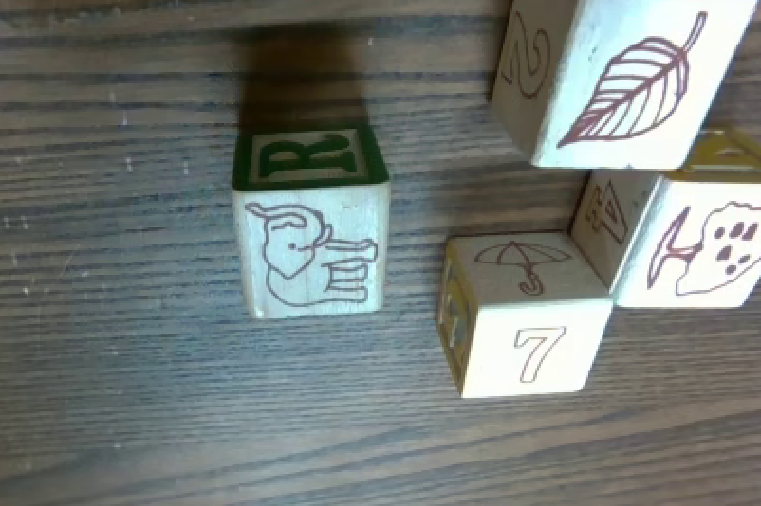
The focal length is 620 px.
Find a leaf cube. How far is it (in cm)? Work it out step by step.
Pixel: (625, 72)
Edges: (498, 77), (722, 77)
Size in the image = 722 - 498 = 224 px
Physical size ≈ 3.8 cm
Distance from the camera = focal length · physical size / size in the image = 620 · 3.8 / 224 = 10.5 cm
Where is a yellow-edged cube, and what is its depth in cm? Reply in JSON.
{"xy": [710, 226], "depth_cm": 12.2}
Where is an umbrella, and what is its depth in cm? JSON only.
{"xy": [524, 256], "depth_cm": 14.7}
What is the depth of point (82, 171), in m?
0.140
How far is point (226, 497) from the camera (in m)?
0.222
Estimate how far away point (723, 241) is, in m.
0.124
